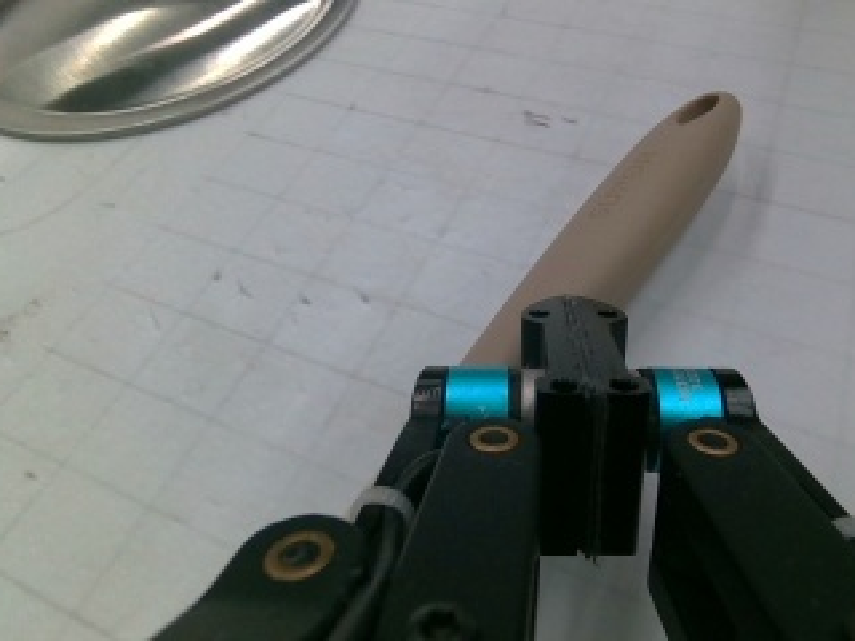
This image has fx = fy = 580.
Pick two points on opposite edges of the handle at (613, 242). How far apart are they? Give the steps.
Actual size ≈ 2.0 cm
Edge pixels: (577, 212), (649, 271)
Size in the image = √((649 - 577)² + (271 - 212)²) = 93 px
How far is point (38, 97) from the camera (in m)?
0.182
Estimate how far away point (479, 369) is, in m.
0.078
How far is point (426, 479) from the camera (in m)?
0.068
